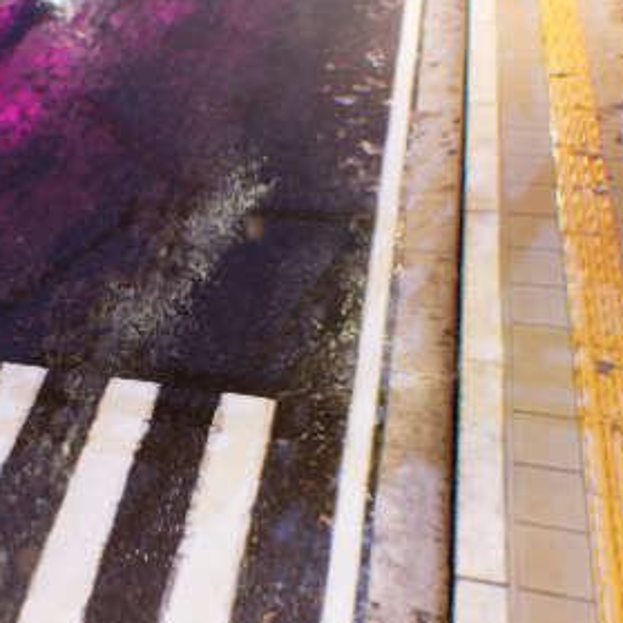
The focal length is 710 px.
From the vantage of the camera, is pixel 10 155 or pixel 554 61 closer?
pixel 10 155

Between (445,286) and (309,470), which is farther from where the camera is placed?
(445,286)

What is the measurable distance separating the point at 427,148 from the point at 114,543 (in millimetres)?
4166

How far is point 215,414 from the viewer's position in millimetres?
4409

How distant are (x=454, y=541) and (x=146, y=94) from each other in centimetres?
521

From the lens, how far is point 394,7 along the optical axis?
8125mm

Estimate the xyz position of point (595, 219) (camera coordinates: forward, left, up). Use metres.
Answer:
(5.40, -1.81, 0.58)

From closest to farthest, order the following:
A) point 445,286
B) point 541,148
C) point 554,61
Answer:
1. point 445,286
2. point 541,148
3. point 554,61

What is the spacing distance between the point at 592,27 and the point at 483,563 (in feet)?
17.8

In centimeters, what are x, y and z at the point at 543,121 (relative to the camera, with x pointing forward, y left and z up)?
(625, -170, 144)

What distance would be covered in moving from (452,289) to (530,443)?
1392 millimetres

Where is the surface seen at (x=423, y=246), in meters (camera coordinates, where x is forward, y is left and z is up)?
(5.51, -0.73, 0.44)

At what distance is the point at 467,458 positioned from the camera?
403 cm

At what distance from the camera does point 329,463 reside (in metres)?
4.21

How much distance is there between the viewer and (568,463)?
405cm

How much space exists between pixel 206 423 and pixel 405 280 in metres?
1.79

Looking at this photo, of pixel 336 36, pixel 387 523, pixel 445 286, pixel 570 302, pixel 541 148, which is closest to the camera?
pixel 387 523

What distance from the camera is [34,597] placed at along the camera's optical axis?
3508mm

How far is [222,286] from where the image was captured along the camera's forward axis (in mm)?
5194

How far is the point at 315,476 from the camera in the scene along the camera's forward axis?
163 inches

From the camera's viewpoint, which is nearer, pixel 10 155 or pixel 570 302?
pixel 570 302

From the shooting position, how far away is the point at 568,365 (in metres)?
4.52

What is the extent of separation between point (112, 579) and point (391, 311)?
101 inches
